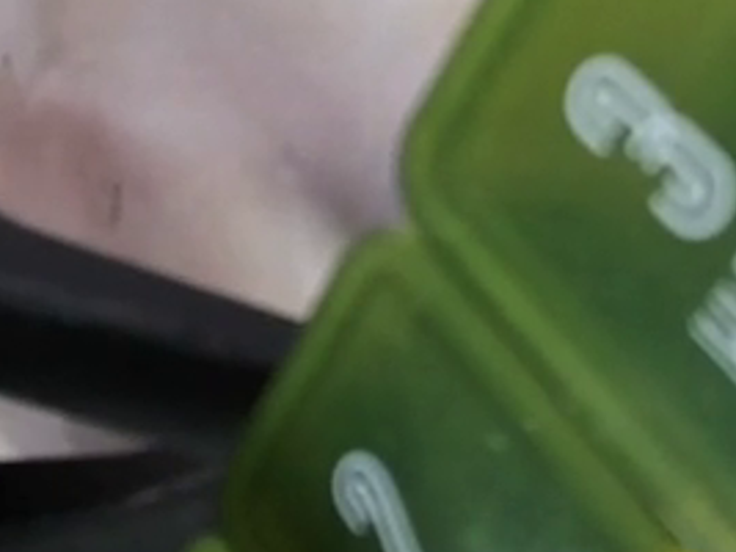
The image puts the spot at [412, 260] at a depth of 0.083m.
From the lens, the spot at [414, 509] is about 0.083m away.
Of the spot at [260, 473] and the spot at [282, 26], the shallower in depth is the spot at [260, 473].
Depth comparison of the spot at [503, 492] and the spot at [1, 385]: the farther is the spot at [1, 385].
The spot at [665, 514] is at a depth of 0.069m.
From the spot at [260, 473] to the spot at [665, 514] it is 0.033m.
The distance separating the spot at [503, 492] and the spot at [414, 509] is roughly 0.007m.
